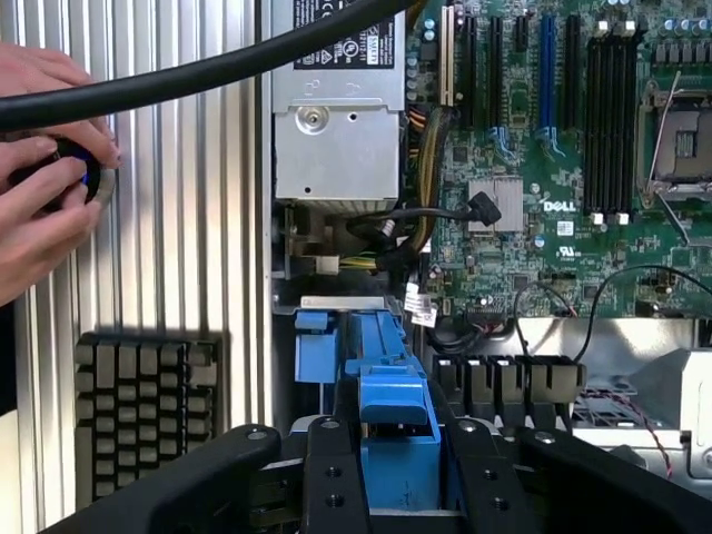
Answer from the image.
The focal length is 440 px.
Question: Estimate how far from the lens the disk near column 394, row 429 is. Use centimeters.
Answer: 11.4 cm

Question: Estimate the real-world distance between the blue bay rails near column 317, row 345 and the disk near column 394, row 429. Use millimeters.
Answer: 125 mm

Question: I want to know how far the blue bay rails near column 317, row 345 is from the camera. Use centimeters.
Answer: 23.6 cm

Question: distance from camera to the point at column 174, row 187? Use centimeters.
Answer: 39.5 cm

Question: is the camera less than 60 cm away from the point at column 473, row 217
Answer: yes

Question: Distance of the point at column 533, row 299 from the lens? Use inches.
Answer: 14.5 in

